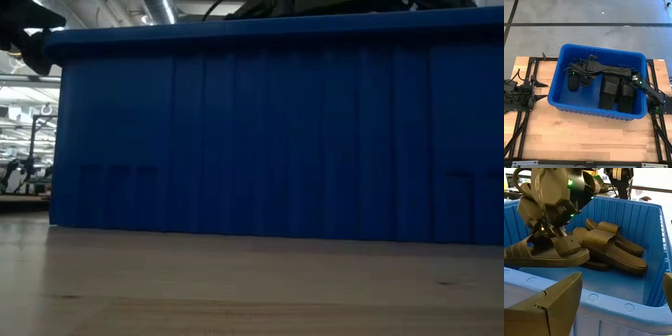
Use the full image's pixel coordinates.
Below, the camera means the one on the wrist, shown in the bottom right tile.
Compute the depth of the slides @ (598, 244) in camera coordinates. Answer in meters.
I'd say 0.462m.

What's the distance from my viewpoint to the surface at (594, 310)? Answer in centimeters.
The camera is 12.5cm from the surface at (594, 310).

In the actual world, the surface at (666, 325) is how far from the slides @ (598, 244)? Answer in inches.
Around 14.4in.

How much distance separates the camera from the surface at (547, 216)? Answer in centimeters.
Depth: 29.2cm.

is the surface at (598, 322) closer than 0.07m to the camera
No

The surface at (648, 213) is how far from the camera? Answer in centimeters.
It's roughly 51.6cm from the lens.

